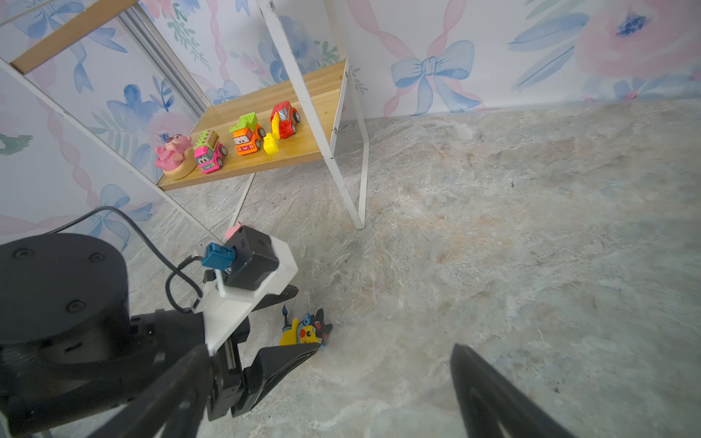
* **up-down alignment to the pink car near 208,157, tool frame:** Up 10 millimetres.
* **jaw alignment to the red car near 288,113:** Left 51 millimetres / up 59 millimetres.
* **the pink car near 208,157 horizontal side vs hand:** Left.
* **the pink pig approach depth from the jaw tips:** 282 millimetres.
